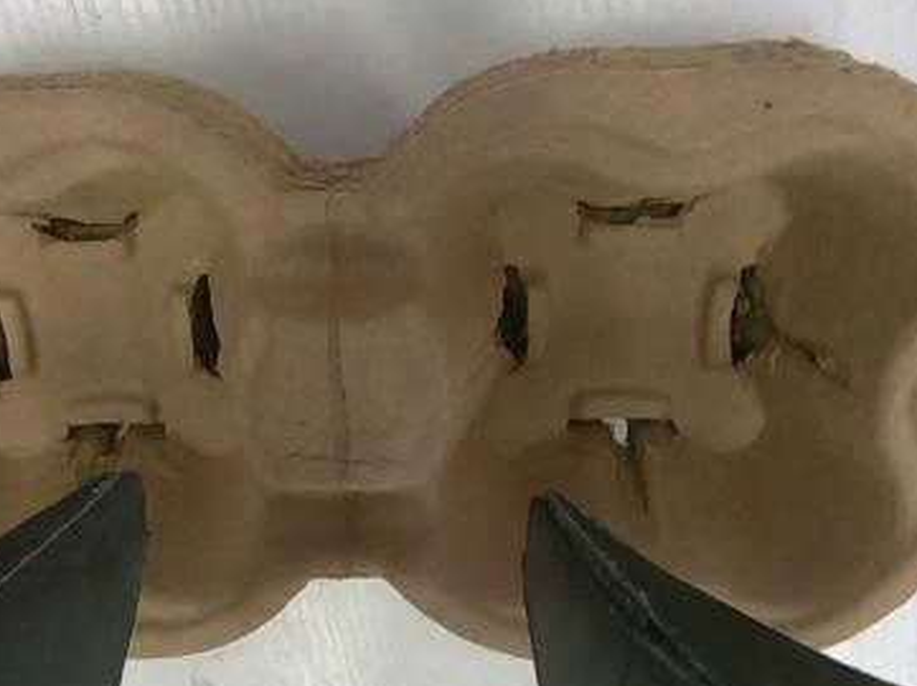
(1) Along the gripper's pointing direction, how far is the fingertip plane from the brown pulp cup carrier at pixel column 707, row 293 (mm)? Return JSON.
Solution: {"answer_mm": 54}
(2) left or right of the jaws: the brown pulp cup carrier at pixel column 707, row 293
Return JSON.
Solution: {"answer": "right"}
